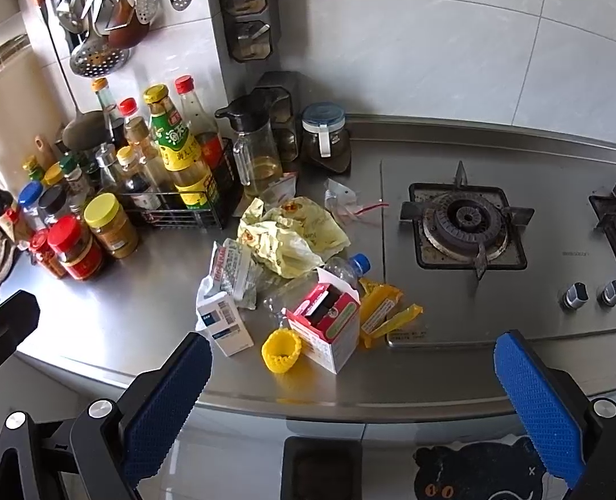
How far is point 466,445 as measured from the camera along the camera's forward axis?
99.7 centimetres

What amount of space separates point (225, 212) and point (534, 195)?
24.07 inches

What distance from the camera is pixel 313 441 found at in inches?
32.34

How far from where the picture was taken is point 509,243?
533mm

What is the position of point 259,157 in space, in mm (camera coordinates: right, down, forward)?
(-83, -154, 571)

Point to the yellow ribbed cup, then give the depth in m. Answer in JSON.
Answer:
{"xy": [280, 351], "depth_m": 0.403}

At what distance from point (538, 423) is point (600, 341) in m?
0.532

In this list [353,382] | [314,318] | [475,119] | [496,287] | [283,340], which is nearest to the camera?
[314,318]

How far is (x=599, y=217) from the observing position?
54.0cm

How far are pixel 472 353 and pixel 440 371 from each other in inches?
2.13

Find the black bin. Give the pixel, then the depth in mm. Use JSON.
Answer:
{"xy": [322, 474], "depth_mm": 780}

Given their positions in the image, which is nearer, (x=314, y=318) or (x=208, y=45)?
(x=314, y=318)

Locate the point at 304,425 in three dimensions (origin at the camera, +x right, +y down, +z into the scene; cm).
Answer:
(-1.6, 36.2, 66.0)

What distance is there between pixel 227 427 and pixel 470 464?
822 mm

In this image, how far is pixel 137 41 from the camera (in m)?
0.461

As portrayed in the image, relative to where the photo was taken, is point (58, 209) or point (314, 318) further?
point (58, 209)

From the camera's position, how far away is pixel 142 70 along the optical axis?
21.43 inches

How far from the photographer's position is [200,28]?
0.477 metres

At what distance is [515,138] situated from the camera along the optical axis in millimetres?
677

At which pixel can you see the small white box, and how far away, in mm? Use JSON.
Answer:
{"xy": [225, 322], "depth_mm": 423}
